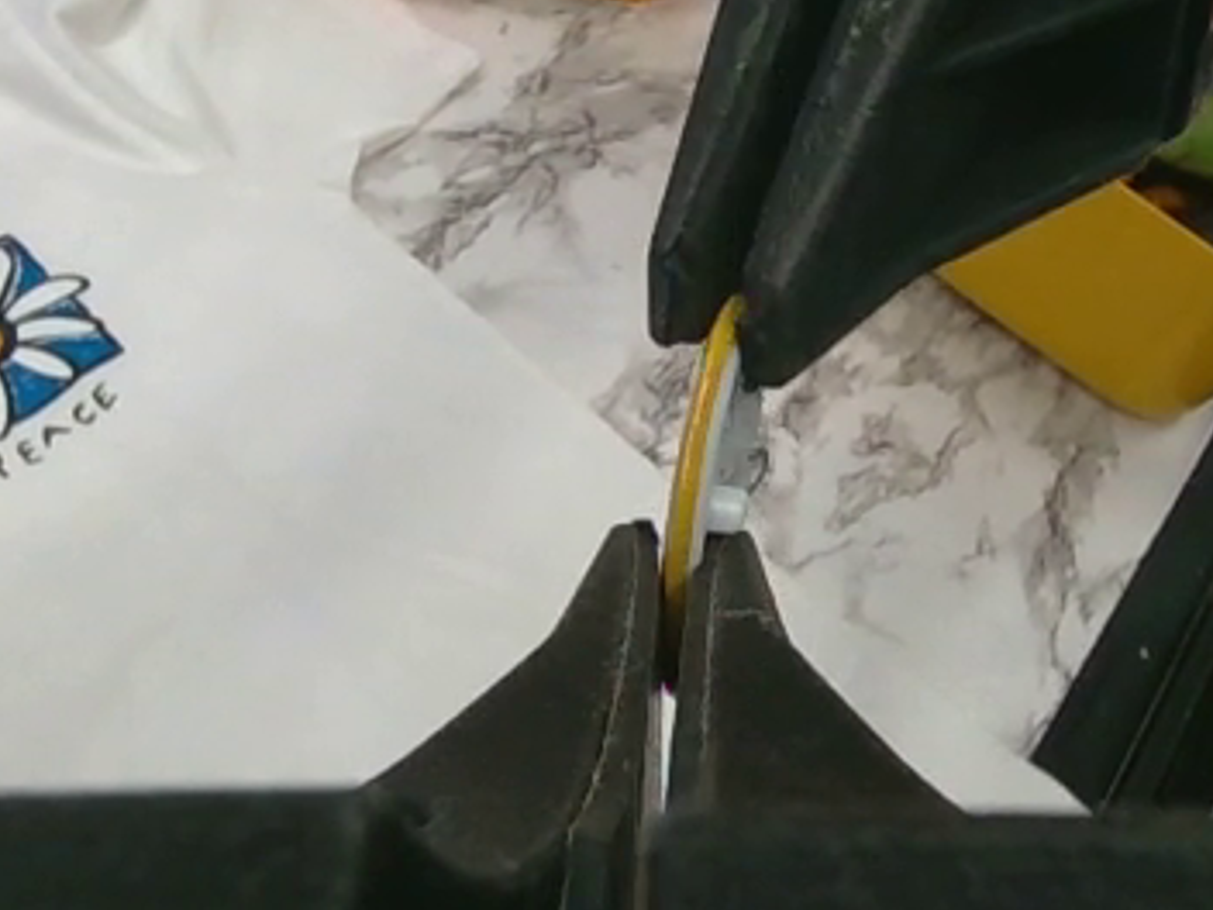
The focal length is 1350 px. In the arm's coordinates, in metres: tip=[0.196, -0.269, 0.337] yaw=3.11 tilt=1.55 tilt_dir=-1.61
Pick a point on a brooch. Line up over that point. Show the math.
Brooch: at (704, 449)
Spot straight below the gripper: (685, 558)
Error right in the image ≈ -0.003 m
Error up in the image ≈ 0.002 m
Image right, in the arm's axes = (cos(yaw), sin(yaw)) = (cos(3.11), sin(3.11)) = (-1.000, 0.032)
Image up, in the arm's axes = (-sin(yaw), cos(yaw)) = (-0.032, -1.000)
Move = error right * image right + error up * image up = -0.003 * (-1.000, 0.032) + 0.002 * (-0.032, -1.000) = (0.003, -0.002) m
New position = tip + move = (0.196, -0.269) + (0.003, -0.002) = (0.199, -0.271) m
Distance to move = sqrt(0.003^2 + (-0.002)^2) = 0.004 m
Already lined up (within 0.02 m)? 0.004 < 0.02, so yes
